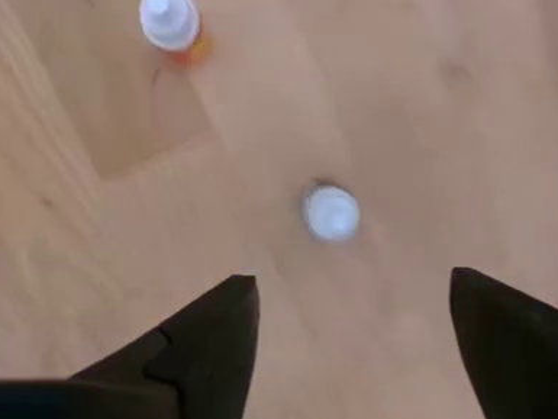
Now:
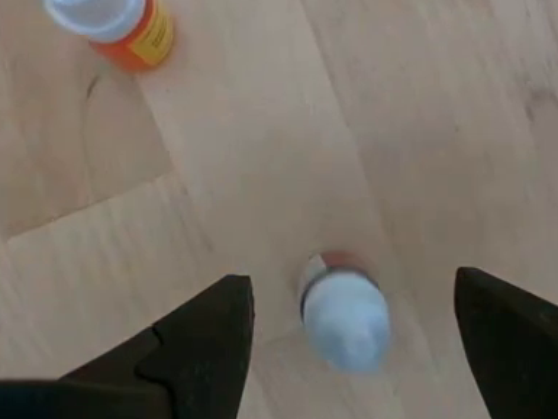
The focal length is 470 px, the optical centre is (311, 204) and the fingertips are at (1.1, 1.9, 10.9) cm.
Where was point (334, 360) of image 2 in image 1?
[323, 233]
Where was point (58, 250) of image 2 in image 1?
[140, 186]
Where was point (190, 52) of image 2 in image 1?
[220, 52]
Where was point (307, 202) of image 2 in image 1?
[301, 146]
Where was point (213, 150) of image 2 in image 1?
[239, 116]
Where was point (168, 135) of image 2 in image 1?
[209, 107]
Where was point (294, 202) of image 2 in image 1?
[292, 147]
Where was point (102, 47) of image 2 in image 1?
[169, 53]
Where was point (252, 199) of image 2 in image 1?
[265, 147]
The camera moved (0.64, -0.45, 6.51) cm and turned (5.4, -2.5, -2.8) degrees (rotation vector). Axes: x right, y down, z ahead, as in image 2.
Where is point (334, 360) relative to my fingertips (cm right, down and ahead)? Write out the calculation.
In image 1: (323, 233)
Lens distortion: small
Corrected for the turn = (323, 233) rotated by (-5.4, 2.5, 2.8) degrees = (341, 279)
Parallax in y = 279 - 360 = -81 px
Pixels from centre = 279 - 204 = 75 px
Depth = (focal length * move down - pixels from centre * move ahead) / parallax = (470 * (-0.45) - 75 * 6.51) / (-81) = (-211.5 - 488.25) / (-81) = -699.75 / (-81) = 8.6 cm
Right of the camera = (x - centre x) * depth / focal length = (334 - 311) * 8.6 / 470 = 0.4 cm
Down from the camera = (y - centre y) * depth / focal length = (360 - 204) * 8.6 / 470 = 2.9 cm
Offset = (right, down, depth) - fingertips = (0.4, 2.9, 8.6) - (1.1, 1.9, 10.9) = (-0.7, 1.0, -2.3) cm
Would the fingertips close on that exact spot? yes
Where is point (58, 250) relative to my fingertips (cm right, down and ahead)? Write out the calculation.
In image 1: (140, 186)
Lens distortion: small
Corrected for the turn = (140, 186) rotated by (-5.4, 2.5, 2.8) degrees = (163, 223)
Parallax in x = 163 - 58 = 105 px
Pixels from centre = 163 - 311 = -148 px
Depth = (focal length * move right - pixels from centre * move ahead) / parallax = (470 * 0.64 - (-148) * 6.51) / 105 = (300.8 - (-963.48)) / 105 = 1264.28 / 105 = 12.0 cm
Right of the camera = (x - centre x) * depth / focal length = (58 - 311) * 12.0 / 470 = -6.5 cm
Down from the camera = (y - centre y) * depth / focal length = (250 - 204) * 12.0 / 470 = 1.2 cm
Offset = (right, down, depth) - fingertips = (-6.5, 1.2, 12.0) - (1.1, 1.9, 10.9) = (-7.6, -0.7, 1.1) cm
Would the fingertips close on that exact spot? no
